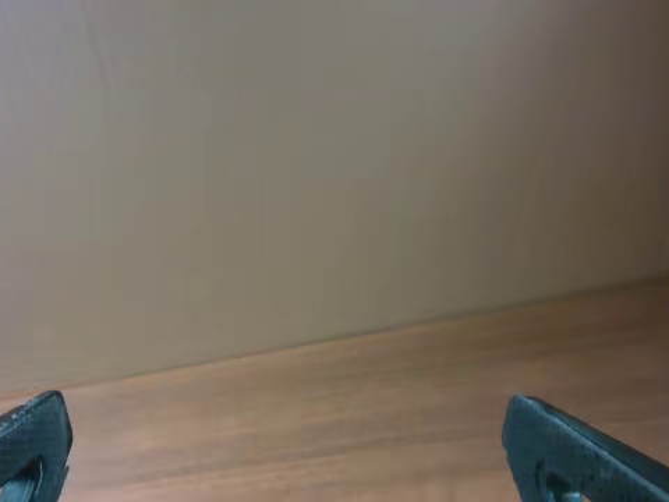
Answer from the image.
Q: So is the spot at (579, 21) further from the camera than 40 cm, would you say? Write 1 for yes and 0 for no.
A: 1
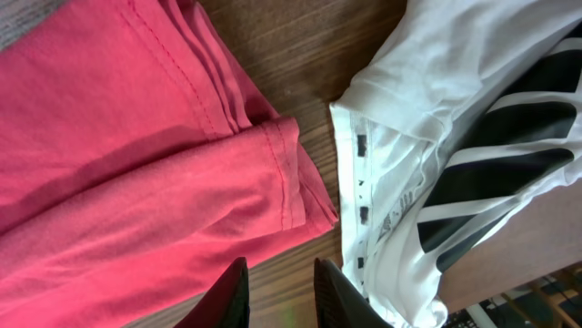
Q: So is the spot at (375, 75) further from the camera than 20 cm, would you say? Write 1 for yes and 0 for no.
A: 0
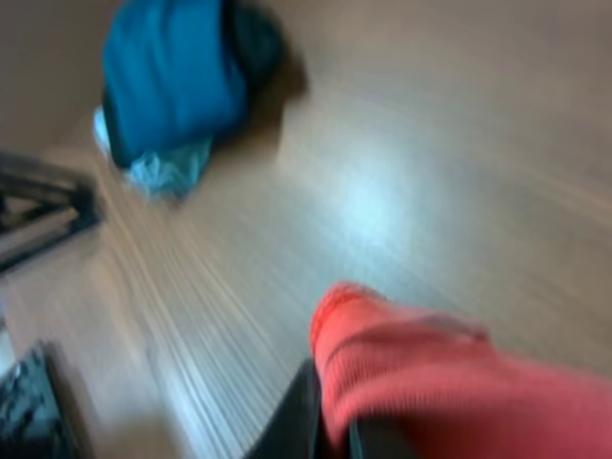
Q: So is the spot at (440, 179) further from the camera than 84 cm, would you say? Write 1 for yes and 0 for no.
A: 0
